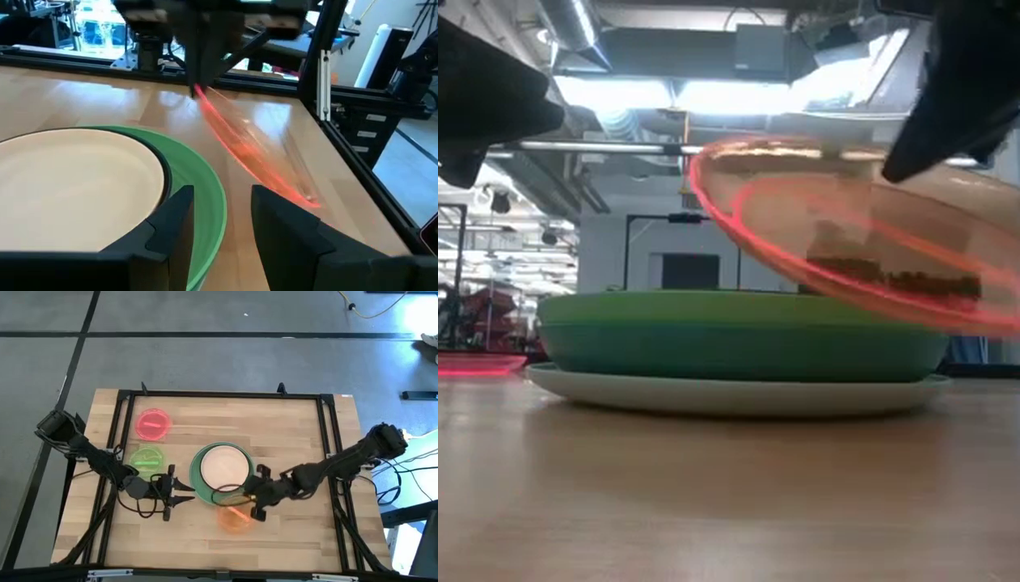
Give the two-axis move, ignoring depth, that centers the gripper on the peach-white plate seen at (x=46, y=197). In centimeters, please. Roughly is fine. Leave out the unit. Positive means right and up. (-16, -8)
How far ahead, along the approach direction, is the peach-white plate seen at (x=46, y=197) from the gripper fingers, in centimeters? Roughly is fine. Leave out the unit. 14
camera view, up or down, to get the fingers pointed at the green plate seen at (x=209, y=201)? down
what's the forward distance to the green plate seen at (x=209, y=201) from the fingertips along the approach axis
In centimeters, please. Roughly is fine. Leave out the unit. 14
